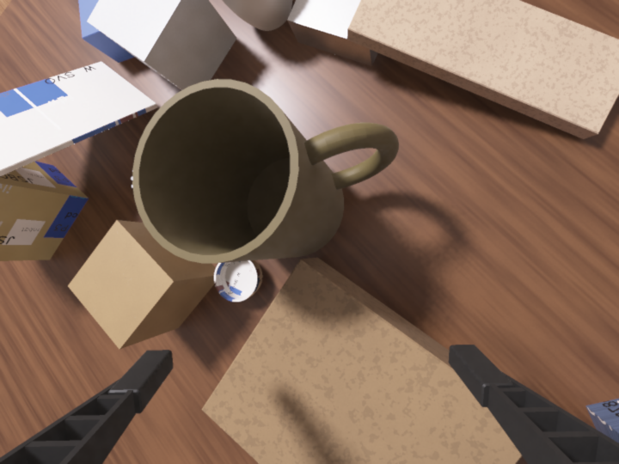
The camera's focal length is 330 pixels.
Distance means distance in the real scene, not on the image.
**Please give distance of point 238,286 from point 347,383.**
9.8 cm.

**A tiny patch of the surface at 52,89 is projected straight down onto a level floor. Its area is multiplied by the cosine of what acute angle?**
40 degrees.

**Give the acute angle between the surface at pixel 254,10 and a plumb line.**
6 degrees.

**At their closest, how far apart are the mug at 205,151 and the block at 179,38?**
7.5 cm.

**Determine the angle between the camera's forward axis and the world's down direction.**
15 degrees.

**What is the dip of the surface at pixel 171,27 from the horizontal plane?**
90 degrees.

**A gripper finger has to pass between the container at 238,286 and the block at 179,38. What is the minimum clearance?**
11.9 cm.

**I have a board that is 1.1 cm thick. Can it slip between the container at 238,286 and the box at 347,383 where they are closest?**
Yes.

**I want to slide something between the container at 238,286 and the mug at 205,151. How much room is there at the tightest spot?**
0.9 cm.

